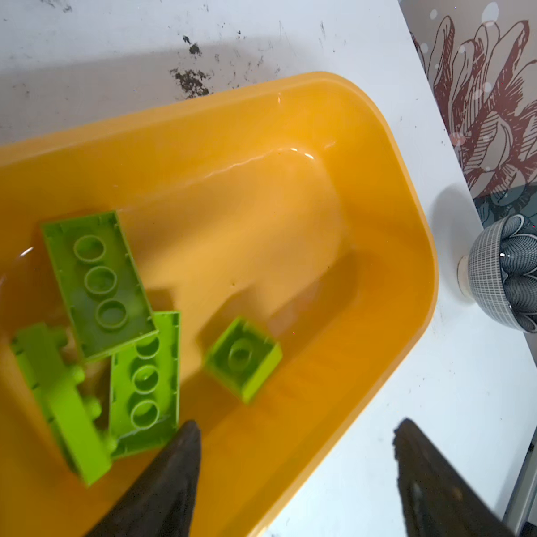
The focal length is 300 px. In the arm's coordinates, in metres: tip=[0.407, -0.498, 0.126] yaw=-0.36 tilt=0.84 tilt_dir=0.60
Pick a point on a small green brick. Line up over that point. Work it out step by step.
Small green brick: at (243, 356)
Where the gripper would land: (200, 384)
Error right in the image ≈ 0.021 m
Error up in the image ≈ 0.014 m
Image right, in the arm's axes = (cos(yaw), sin(yaw)) = (cos(-0.36), sin(-0.36)) = (0.936, -0.352)
Image up, in the arm's axes = (-sin(yaw), cos(yaw)) = (0.352, 0.936)
Move = error right × image right + error up × image up = 0.021 × (0.936, -0.352) + 0.014 × (0.352, 0.936) = (0.025, 0.006) m
Target = tip + move = (0.407, -0.498) + (0.025, 0.006) = (0.432, -0.492) m
Length of the move = √(0.025² + 0.006²) = 0.026 m
Lined up to begin with (within 0.02 m)? 0.026 ≥ 0.02, so no
